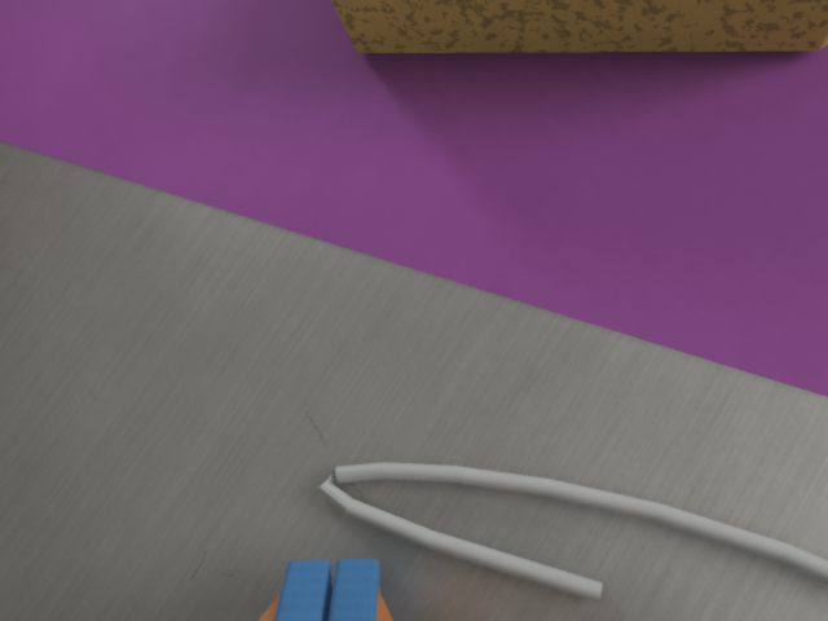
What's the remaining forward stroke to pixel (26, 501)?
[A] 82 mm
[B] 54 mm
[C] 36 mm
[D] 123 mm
[C] 36 mm
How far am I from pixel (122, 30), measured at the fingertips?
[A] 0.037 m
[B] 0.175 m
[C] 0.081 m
[B] 0.175 m
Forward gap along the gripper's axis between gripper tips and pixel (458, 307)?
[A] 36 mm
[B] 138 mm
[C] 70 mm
[A] 36 mm
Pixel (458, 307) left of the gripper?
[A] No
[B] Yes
[A] No
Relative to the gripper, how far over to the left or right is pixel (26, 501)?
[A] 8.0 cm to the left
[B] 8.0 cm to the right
[A] 8.0 cm to the left
